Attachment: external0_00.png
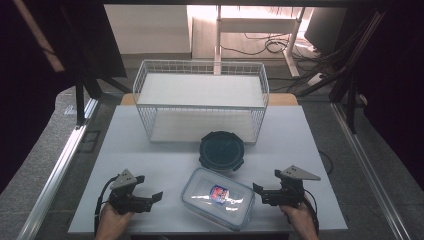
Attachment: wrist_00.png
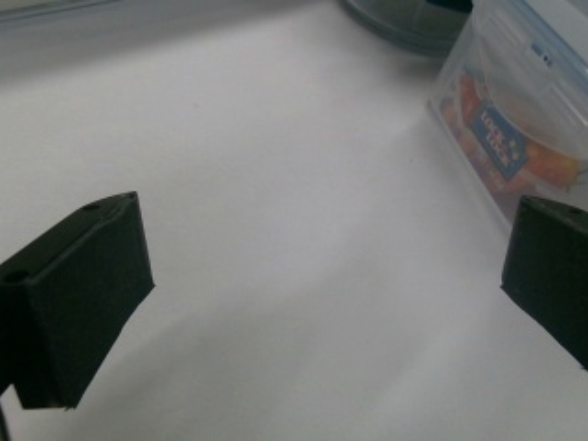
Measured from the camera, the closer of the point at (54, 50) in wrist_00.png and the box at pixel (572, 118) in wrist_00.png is the box at pixel (572, 118) in wrist_00.png.
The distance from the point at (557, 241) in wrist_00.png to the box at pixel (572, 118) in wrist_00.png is 0.082 m.
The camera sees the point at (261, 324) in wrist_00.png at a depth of 0.133 m.
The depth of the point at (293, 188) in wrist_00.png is 0.168 m.
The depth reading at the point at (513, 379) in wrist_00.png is 0.138 m.
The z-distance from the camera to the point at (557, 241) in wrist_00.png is 0.082 m.
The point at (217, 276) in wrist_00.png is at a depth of 0.139 m.
